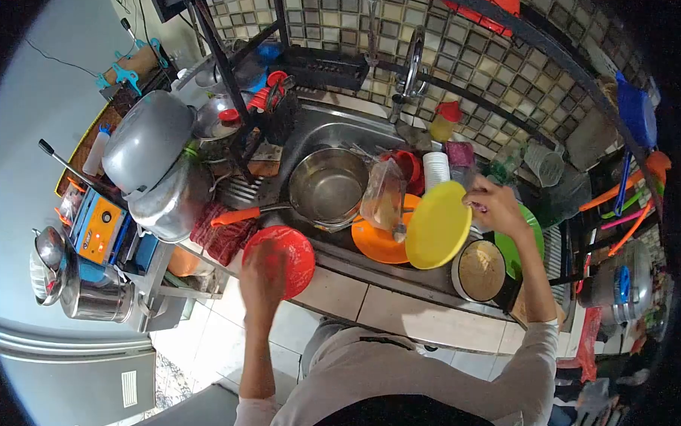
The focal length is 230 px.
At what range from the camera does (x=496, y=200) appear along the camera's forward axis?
0.308 metres

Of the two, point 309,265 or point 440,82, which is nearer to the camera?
point 309,265

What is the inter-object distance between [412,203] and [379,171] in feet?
0.401

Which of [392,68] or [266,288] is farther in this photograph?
[392,68]

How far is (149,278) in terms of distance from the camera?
651mm

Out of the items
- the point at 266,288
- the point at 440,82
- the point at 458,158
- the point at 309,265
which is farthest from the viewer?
the point at 458,158

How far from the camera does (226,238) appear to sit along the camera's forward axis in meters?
0.494

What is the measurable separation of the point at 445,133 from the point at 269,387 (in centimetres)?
74.9

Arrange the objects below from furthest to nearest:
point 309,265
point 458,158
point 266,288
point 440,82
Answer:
point 458,158 → point 440,82 → point 309,265 → point 266,288

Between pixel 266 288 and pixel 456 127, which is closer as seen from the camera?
pixel 266 288

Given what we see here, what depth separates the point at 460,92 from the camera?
1.653 feet

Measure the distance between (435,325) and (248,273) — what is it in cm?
41.6

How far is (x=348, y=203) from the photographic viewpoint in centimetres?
66.3

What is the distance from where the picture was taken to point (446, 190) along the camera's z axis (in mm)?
474

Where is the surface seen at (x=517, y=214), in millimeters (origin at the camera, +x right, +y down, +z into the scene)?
(290, 0, 296)

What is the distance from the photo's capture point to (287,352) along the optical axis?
3.818 ft

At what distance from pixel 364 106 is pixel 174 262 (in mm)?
1158

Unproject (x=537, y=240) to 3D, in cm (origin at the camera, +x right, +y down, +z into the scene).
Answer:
(58.9, 7.3, 49.6)

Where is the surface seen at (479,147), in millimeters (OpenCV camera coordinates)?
(459, -216, 638)

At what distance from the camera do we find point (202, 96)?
51.6 centimetres

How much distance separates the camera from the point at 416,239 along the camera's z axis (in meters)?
0.479

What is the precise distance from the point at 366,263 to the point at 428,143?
38.9 centimetres

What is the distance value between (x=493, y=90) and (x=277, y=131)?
59.9cm
